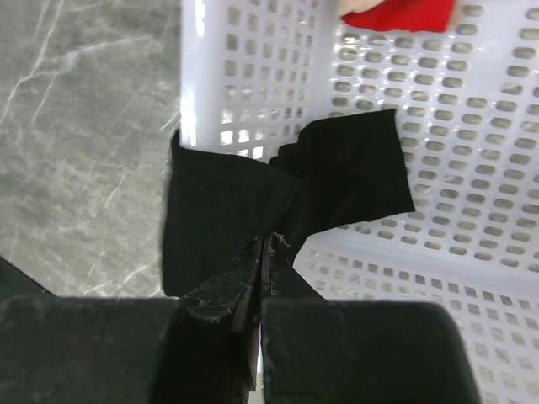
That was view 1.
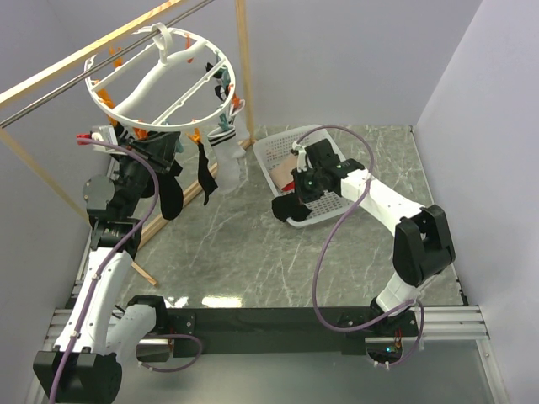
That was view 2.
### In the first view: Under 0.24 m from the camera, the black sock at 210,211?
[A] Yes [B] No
A

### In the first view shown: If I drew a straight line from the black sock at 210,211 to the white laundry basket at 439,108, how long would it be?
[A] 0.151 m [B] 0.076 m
A

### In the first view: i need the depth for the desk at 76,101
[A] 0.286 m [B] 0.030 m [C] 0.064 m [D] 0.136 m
A

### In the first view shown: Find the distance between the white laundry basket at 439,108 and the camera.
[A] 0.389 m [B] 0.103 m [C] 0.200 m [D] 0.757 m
C

